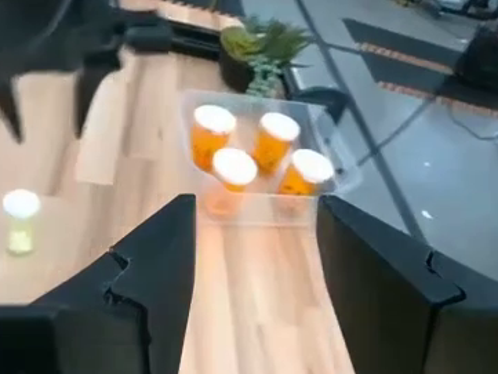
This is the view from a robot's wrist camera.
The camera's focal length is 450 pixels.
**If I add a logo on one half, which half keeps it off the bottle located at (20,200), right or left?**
right

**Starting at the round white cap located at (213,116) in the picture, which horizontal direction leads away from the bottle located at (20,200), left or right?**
right

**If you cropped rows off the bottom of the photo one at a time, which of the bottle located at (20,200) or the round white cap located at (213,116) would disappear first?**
the bottle

